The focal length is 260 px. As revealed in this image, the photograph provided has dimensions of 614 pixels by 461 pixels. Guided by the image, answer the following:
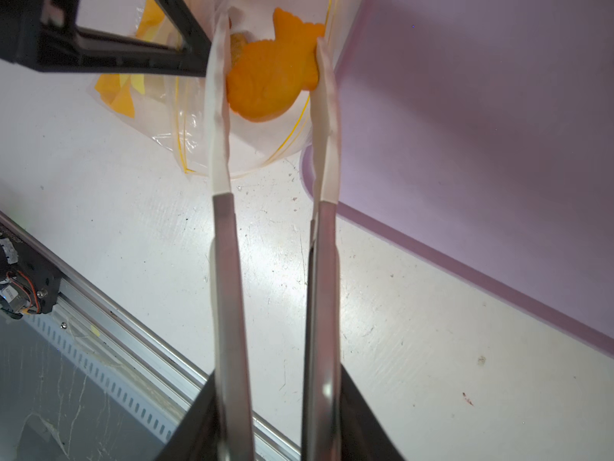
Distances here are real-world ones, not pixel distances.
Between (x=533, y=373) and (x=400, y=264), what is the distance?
12.7cm

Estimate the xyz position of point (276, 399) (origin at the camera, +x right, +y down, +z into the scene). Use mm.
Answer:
(-34, 170, 277)

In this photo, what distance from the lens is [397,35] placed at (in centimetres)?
19.7

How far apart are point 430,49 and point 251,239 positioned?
20.2 cm

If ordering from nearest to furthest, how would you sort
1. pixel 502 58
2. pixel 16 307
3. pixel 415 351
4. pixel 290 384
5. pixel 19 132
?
pixel 502 58, pixel 415 351, pixel 290 384, pixel 19 132, pixel 16 307

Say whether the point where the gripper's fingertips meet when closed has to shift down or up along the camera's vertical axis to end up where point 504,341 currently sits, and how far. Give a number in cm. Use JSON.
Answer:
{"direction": "down", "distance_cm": 3.2}

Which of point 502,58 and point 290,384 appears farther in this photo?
point 290,384

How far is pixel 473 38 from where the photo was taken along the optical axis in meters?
0.19

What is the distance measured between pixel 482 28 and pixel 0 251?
1.843ft

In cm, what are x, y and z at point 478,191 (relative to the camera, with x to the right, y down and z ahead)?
(12.6, -2.7, 20.5)

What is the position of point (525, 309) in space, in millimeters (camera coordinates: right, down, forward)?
(162, 55, 209)

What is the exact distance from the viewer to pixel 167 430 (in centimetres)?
31.8

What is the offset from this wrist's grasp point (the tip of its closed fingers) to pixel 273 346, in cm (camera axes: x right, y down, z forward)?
(-2.8, 6.2, 17.2)

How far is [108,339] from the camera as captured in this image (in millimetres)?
317

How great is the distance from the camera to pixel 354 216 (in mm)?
225

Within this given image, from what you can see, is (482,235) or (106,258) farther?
(106,258)

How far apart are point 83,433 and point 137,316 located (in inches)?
9.29

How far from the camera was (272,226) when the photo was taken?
0.24 metres

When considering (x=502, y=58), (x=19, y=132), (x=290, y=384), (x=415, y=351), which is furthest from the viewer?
(x=19, y=132)

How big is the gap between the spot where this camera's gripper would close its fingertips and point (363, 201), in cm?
15.7

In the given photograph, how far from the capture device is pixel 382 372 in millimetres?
247

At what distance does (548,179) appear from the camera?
0.641ft

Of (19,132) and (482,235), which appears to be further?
(19,132)

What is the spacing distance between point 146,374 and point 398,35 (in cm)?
42.4

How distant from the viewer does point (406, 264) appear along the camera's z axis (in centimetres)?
22.6

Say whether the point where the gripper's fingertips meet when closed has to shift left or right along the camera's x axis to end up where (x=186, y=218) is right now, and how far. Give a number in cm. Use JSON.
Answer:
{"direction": "left", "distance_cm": 12.0}

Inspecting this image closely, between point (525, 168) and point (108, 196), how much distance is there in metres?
0.39
